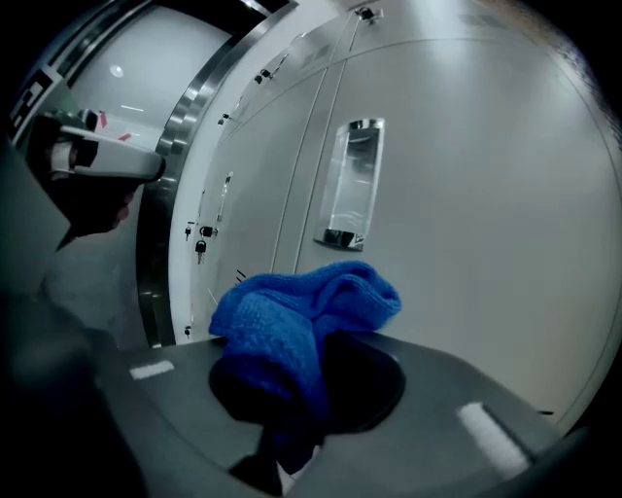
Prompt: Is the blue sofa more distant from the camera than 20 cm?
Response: I'd need a view that shows the blue sofa, and this one doesn't.

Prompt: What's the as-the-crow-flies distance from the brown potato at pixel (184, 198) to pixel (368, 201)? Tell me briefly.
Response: I can't tell, because I don't see any brown potato.

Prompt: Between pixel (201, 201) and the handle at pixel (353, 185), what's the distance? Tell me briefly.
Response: 60.5 cm

